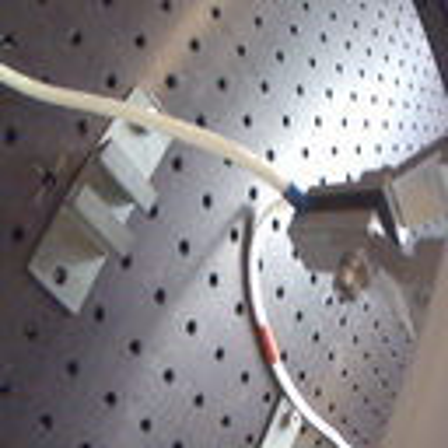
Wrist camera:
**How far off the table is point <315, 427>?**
around 0.0 centimetres

